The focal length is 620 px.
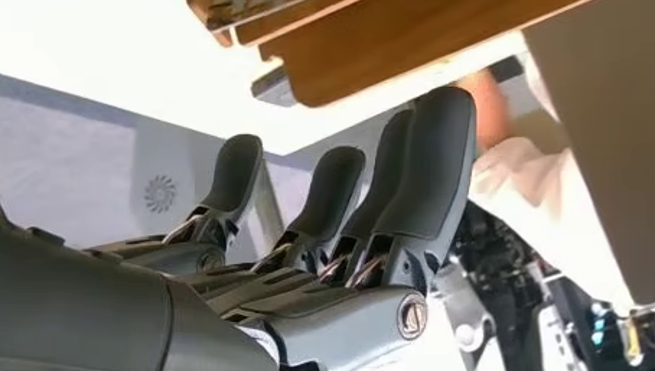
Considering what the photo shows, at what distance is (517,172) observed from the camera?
0.928 metres

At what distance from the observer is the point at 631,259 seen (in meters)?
0.281

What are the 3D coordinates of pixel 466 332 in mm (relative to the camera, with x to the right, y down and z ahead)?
(422, 442, 1876)

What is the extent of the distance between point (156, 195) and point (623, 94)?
137.2 centimetres

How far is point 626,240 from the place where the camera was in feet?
0.935

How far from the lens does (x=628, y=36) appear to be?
1.040 ft

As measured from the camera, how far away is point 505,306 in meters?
1.993

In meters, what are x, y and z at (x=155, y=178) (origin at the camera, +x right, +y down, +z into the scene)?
(-0.423, -0.019, 1.571)

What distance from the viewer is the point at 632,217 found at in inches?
11.29

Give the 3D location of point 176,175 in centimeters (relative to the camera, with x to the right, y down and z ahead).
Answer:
(-36.6, -2.6, 155.0)

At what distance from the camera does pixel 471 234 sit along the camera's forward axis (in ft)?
6.964

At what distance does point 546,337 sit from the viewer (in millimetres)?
1988

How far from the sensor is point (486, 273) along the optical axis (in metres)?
2.018
